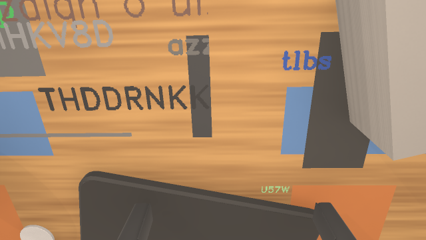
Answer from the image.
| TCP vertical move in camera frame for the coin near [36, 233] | Down |
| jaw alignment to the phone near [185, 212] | Left: 2.7 centimetres; down: 0.9 centimetres |
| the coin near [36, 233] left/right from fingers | Left: 13.1 centimetres |
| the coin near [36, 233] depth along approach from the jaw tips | 1.9 centimetres |
